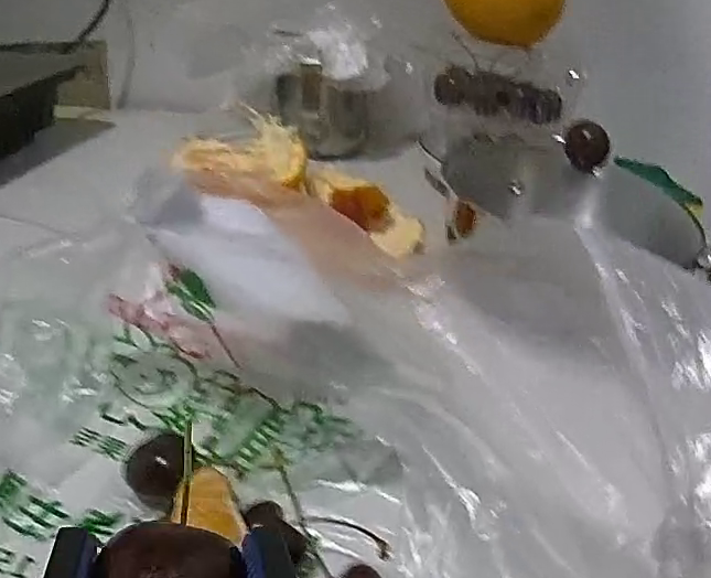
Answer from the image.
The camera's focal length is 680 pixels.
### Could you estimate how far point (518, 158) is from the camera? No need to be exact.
42 centimeters

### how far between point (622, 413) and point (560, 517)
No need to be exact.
5 centimeters

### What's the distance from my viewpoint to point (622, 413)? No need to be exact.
15 centimeters

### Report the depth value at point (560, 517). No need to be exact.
19 centimeters

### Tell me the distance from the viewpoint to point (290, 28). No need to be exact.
54 centimeters

